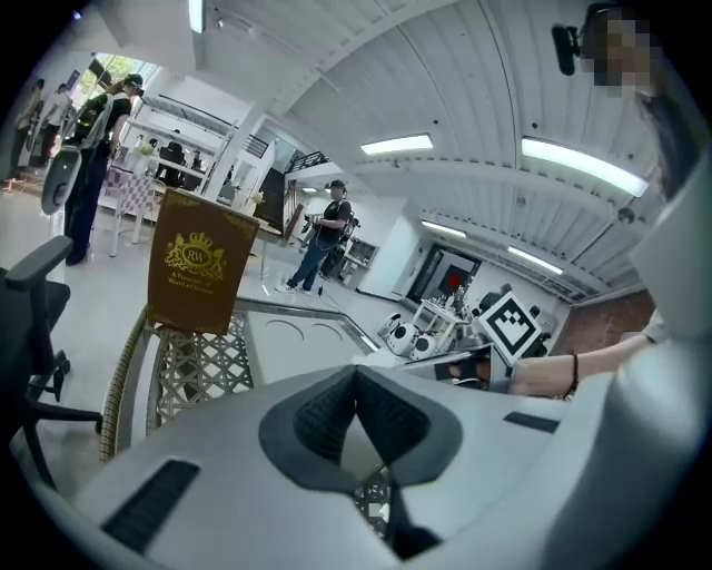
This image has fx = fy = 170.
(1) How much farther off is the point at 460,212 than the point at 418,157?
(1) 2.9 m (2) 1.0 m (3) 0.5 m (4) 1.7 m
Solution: (2) 1.0 m
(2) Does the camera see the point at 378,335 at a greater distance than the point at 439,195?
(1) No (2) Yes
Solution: (1) No
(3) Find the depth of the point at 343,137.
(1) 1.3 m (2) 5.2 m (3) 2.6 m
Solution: (3) 2.6 m
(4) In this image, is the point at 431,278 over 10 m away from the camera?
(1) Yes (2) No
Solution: (2) No
